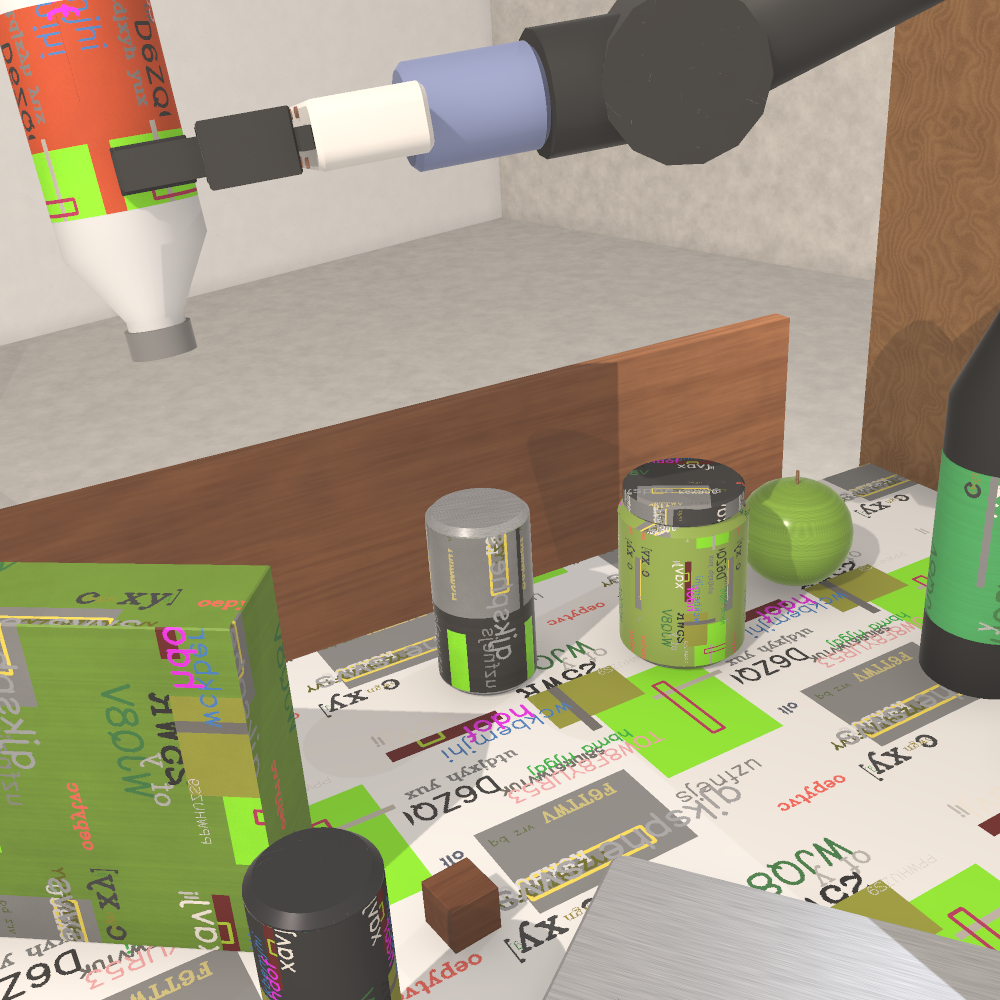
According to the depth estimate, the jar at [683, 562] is 736mm from the camera.
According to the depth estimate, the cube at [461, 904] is 561mm from the camera.
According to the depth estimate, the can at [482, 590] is 724mm from the camera.
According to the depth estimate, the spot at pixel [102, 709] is 521mm from the camera.
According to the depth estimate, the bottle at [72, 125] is 477mm from the camera.
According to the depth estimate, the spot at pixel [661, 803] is 659mm from the camera.
